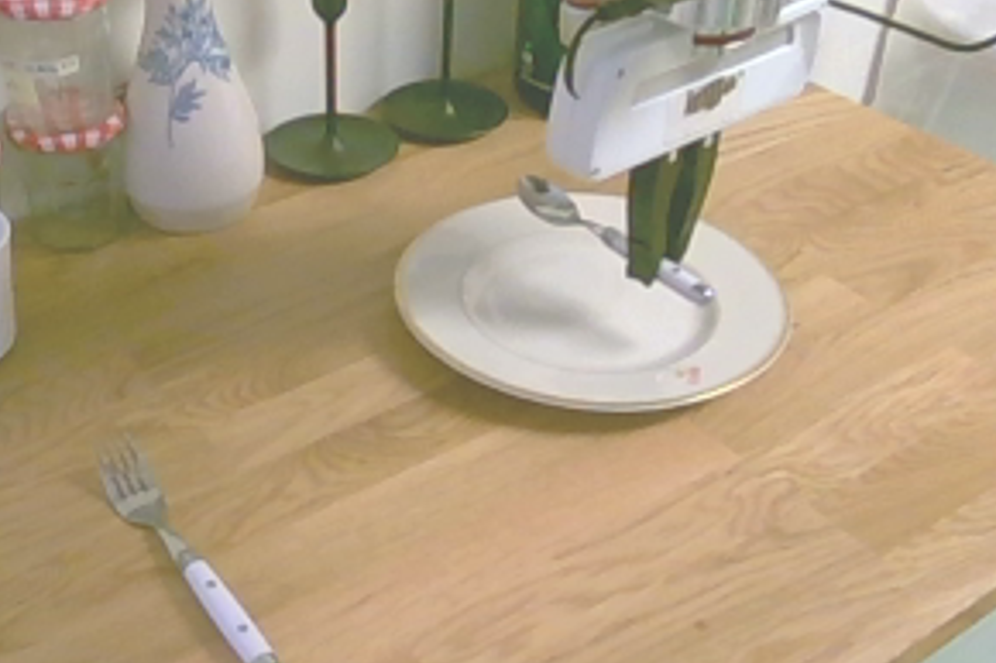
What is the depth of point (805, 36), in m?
0.80
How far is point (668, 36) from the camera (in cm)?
72.4
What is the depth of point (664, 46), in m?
0.72
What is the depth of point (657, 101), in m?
0.74
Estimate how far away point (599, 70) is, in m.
0.71
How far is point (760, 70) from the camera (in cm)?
79.0
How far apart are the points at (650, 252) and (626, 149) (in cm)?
10.7
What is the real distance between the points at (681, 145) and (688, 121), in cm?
2.3
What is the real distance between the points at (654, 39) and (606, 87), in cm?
3.9
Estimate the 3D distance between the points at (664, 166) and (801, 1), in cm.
11.7
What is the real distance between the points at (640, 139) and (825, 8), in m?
0.15
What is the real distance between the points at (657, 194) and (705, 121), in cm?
5.0
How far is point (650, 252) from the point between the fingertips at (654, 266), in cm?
2.3
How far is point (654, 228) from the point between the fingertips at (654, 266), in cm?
4.1
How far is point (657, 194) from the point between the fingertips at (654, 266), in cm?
6.7
